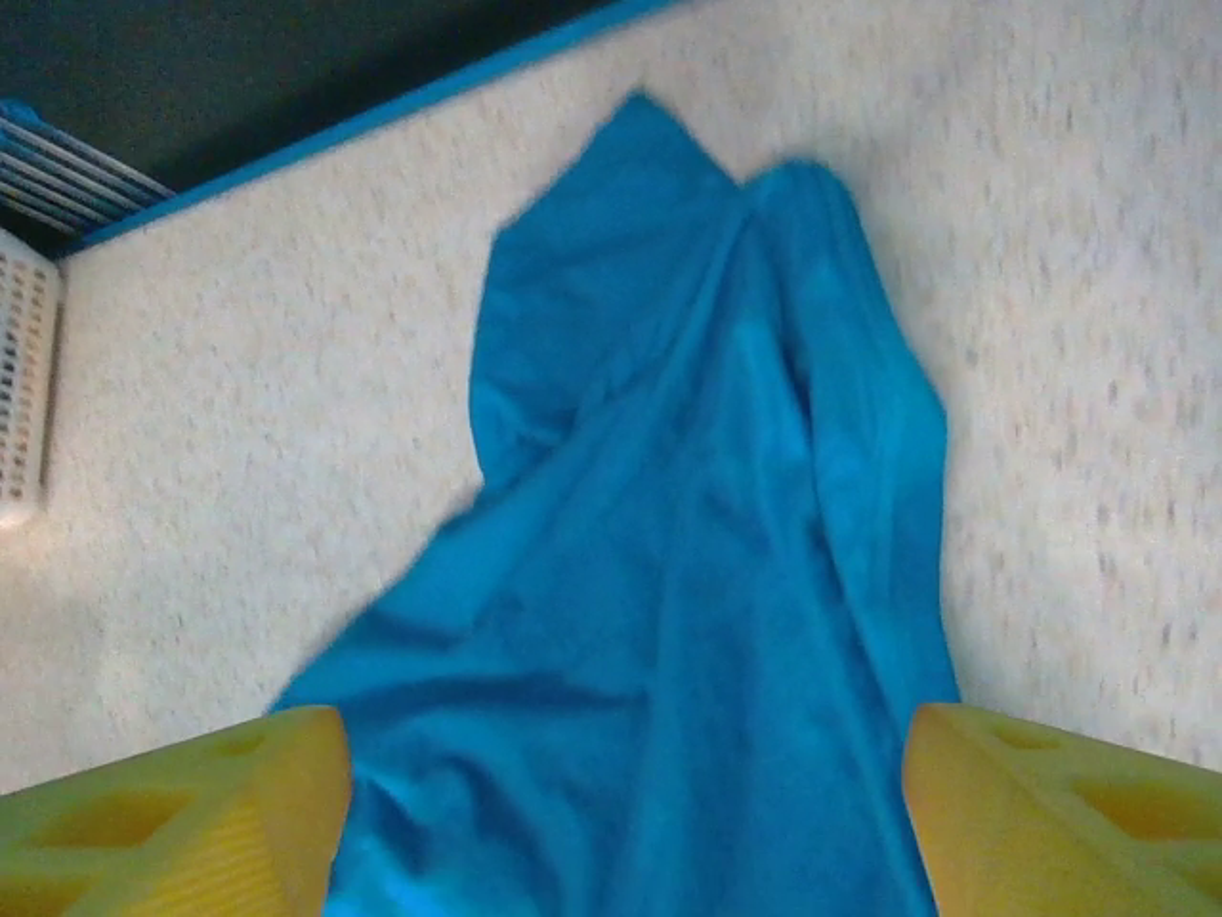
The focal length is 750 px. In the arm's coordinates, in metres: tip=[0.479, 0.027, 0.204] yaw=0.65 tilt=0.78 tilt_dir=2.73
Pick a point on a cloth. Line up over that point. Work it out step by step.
Cloth: pixel (707, 574)
Where the gripper would land: (859, 663)
Offset right in the picture ≈ -0.054 m
Offset up in the picture ≈ 0.033 m
Picture right, in the arm's axes = (cos(yaw), sin(yaw)) = (cos(0.65), sin(0.65)) = (0.796, 0.605)
Picture up, in the arm's axes = (-sin(yaw), cos(yaw)) = (-0.605, 0.796)
Move = offset right × picture right + offset up × picture up = -0.054 × (0.796, 0.605) + 0.033 × (-0.605, 0.796) = (-0.063, -0.006) m
Target = tip + move = (0.479, 0.027) + (-0.063, -0.006) = (0.416, 0.021) m
Distance to move = √((-0.063)² + (-0.006)²) = 0.063 m
Lined up already (within 0.02 m)? 0.063 ≥ 0.02, so no
